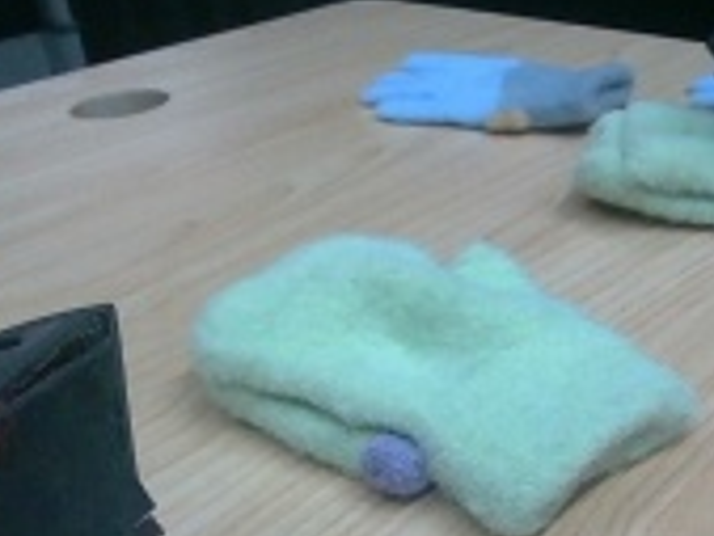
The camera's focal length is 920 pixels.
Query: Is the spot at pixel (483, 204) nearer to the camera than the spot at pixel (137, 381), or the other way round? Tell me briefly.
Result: The spot at pixel (137, 381) is the nearer one.
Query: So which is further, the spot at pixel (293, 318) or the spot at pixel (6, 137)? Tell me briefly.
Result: The spot at pixel (6, 137), it's more distant.
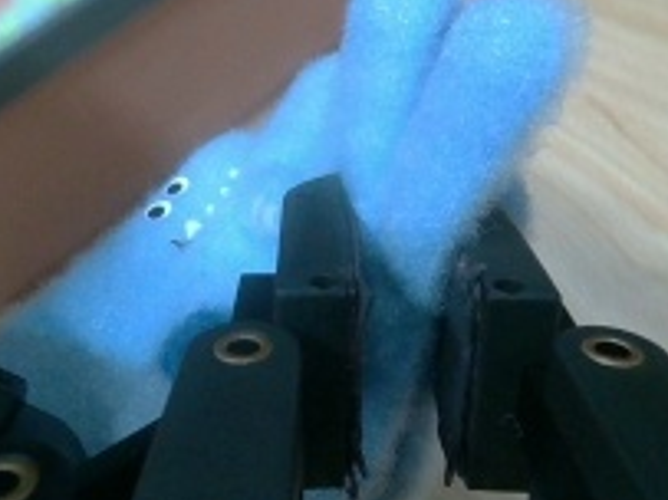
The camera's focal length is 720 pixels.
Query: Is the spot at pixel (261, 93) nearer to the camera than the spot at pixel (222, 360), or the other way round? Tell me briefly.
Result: The spot at pixel (222, 360) is the nearer one.
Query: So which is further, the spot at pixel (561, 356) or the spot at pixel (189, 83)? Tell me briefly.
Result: The spot at pixel (189, 83), it's more distant.
